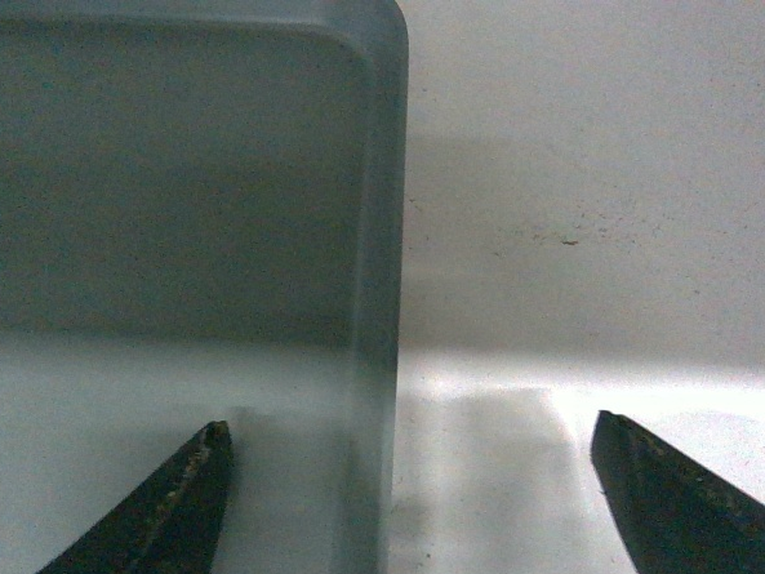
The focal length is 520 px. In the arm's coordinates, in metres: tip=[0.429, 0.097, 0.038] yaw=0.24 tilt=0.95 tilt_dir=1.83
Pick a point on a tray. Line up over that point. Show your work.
Tray: pixel (159, 194)
Spot straight below the gripper: (405, 445)
Offset right in the picture ≈ -0.064 m
Offset up in the picture ≈ 0.063 m
Picture right, in the arm's axes = (cos(yaw), sin(yaw)) = (cos(0.24), sin(0.24)) = (0.971, 0.238)
Picture up, in the arm's axes = (-sin(yaw), cos(yaw)) = (-0.238, 0.971)
Move = offset right * picture right + offset up * picture up = -0.064 * (0.971, 0.238) + 0.063 * (-0.238, 0.971) = (-0.077, 0.046) m
Target = tip + move = (0.429, 0.097) + (-0.077, 0.046) = (0.352, 0.143) m
Distance to move = sqrt((-0.077)^2 + 0.046^2) = 0.090 m
Lined up before the move (within 0.02 m)? 0.090 >= 0.02, so no
